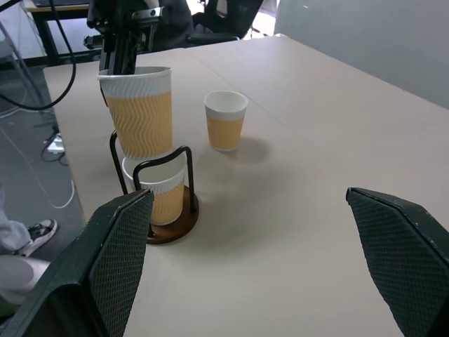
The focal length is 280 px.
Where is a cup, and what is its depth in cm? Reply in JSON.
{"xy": [225, 105], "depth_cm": 46.7}
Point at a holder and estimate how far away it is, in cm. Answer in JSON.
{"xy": [167, 233], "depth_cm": 34.3}
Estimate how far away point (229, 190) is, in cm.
41.2
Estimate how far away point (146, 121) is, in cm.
26.0
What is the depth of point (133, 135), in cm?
26.8
